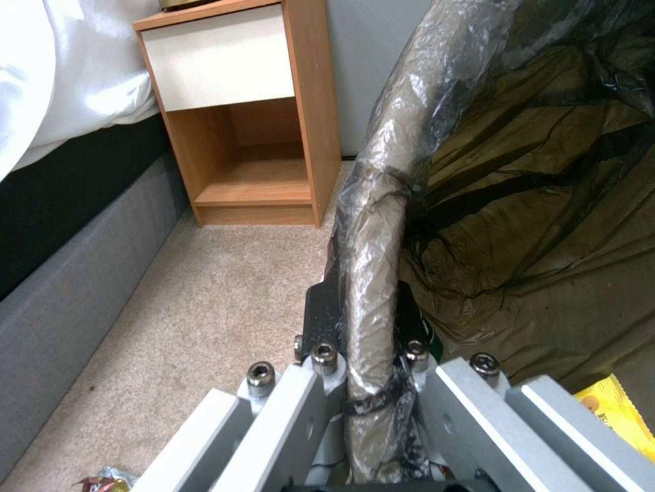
The distance from the camera to the surface at x=351, y=27 minus the distance to the surface at x=253, y=53 comes out to 8.9 inches.
From the lens, the surface at x=286, y=113 is about 46.8 inches away.
Seen from the camera, the surface at x=183, y=190 lies at a depth of 43.3 inches.
Looking through the camera, the surface at x=117, y=414 is about 25.7 inches away.
